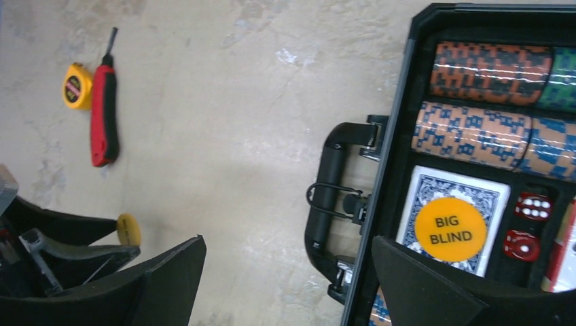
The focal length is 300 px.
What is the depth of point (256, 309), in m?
0.33
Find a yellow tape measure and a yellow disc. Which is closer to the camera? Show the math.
Yellow tape measure: pixel (77, 87), depth: about 42.5 cm
Yellow disc: pixel (450, 225), depth: about 22.1 cm
Comparison: 22.1 < 42.5
Closer to the camera: yellow disc
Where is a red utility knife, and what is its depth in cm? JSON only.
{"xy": [104, 144], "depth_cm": 40.3}
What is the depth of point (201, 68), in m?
0.36
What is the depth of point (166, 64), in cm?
37.9
